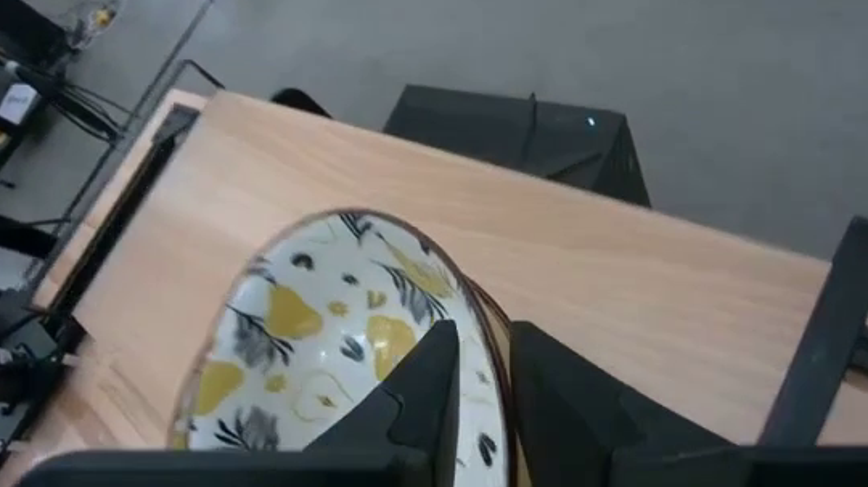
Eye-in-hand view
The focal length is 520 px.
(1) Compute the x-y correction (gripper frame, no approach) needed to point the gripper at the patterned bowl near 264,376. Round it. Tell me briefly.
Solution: Shift 7 centimeters to the left and 5 centimeters down.
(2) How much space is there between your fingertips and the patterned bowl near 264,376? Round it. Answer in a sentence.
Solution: Distance from the claw tips to the patterned bowl near 264,376 is estimated at 10 centimeters.
